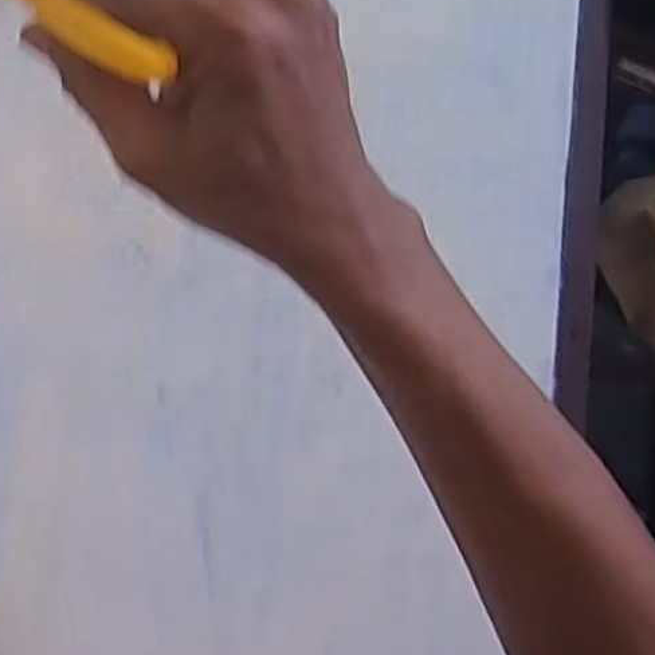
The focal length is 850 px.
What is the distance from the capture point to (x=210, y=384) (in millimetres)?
449

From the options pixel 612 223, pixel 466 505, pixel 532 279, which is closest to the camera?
pixel 466 505

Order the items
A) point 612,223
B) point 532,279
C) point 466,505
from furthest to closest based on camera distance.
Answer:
point 612,223 → point 532,279 → point 466,505

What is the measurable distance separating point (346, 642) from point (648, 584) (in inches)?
9.25

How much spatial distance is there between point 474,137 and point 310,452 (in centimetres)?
22.8

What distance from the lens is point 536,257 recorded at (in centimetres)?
60.1

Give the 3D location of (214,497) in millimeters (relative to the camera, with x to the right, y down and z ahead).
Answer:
(-56, 81, 458)

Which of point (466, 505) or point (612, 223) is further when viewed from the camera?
point (612, 223)

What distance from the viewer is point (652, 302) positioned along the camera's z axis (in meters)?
0.68

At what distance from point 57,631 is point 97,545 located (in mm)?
36

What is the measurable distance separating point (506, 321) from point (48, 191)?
0.32 metres

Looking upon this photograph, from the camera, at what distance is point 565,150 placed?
24.01 inches

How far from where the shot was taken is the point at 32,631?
40.7 cm

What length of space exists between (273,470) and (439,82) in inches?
10.04

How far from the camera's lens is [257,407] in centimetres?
46.8

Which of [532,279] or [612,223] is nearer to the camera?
[532,279]

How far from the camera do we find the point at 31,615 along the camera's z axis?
0.41 meters

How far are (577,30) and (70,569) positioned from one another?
486 millimetres

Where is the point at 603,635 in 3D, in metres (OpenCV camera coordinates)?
(0.091, 0.097, 0.301)

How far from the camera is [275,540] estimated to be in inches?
19.00

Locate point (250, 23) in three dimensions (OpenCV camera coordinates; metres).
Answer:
(-0.022, -0.087, 0.232)

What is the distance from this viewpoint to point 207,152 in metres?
0.25
